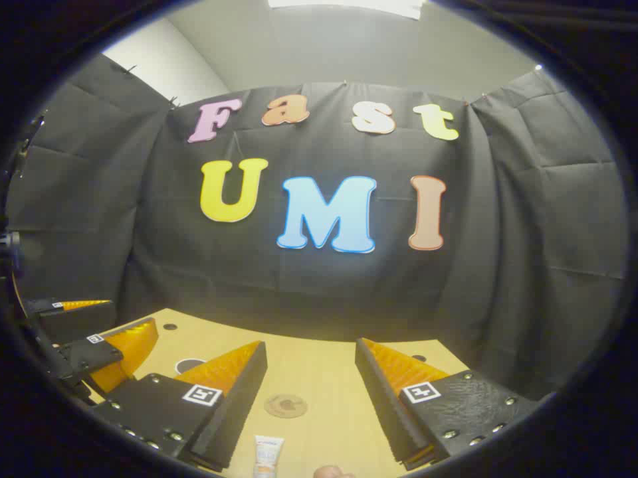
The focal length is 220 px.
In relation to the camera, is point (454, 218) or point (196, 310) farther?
point (196, 310)

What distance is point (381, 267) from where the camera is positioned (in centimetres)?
49.7

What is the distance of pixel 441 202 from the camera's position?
0.469 meters

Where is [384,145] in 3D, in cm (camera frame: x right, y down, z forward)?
(16.5, -26.5, 46.9)

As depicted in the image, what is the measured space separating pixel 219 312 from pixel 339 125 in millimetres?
682

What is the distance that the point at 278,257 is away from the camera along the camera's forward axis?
1.704 feet

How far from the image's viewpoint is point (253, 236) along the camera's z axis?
0.522 metres

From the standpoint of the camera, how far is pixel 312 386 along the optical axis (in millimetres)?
315

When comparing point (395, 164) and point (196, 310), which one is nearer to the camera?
point (395, 164)

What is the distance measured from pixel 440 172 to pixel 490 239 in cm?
25.4

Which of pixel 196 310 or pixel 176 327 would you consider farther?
pixel 196 310

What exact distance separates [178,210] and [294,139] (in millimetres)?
414

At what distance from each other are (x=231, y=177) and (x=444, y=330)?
2.580ft

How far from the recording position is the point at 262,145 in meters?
0.498

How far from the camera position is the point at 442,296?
1.604 feet

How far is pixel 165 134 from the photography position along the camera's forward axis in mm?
525

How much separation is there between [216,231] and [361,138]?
468 mm

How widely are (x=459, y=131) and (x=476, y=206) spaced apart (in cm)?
24.6

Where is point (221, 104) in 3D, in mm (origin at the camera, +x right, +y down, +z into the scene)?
(-294, -476, 480)

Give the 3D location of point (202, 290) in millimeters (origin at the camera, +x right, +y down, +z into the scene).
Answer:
(-348, 173, 553)

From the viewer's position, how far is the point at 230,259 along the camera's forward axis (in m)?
0.534
